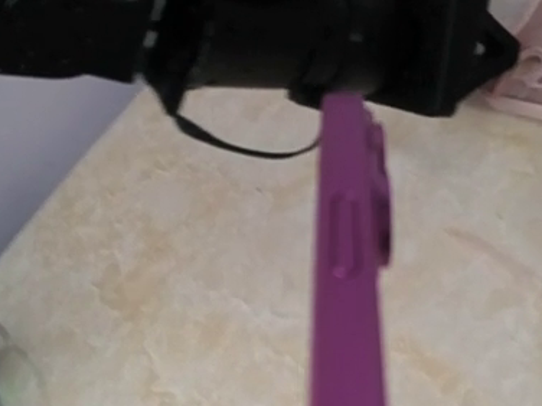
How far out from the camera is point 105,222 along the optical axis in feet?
1.97

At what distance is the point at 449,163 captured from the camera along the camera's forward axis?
401 millimetres

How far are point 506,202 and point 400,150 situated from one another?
89 millimetres

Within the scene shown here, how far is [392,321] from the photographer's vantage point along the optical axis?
364 millimetres

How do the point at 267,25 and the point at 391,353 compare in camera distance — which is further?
the point at 391,353

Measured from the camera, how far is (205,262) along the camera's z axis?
487mm

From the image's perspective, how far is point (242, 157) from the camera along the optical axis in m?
0.53

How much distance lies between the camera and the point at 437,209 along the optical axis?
0.39 metres

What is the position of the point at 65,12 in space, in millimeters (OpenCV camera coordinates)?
(-76, -70, 265)

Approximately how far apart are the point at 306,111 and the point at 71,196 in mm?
266

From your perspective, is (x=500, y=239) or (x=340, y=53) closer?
(x=340, y=53)

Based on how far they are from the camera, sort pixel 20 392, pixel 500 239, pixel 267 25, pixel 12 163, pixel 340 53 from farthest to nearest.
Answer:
pixel 12 163
pixel 20 392
pixel 500 239
pixel 340 53
pixel 267 25

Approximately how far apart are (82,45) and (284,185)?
0.748 feet

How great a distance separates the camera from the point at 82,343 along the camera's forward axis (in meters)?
0.53

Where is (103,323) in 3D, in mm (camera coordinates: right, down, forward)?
(-121, 86, 521)

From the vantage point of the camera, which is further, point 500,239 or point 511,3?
point 511,3

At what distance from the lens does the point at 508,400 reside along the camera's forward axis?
0.30 m

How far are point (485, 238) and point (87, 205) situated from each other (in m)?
0.39

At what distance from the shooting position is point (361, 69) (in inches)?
13.10

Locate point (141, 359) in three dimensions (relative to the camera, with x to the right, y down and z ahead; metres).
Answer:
(-0.084, 0.101, 0.471)

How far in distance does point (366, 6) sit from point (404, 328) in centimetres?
15.6

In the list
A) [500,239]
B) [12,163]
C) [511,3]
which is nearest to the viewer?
[500,239]

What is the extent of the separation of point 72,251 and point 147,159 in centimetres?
10.0
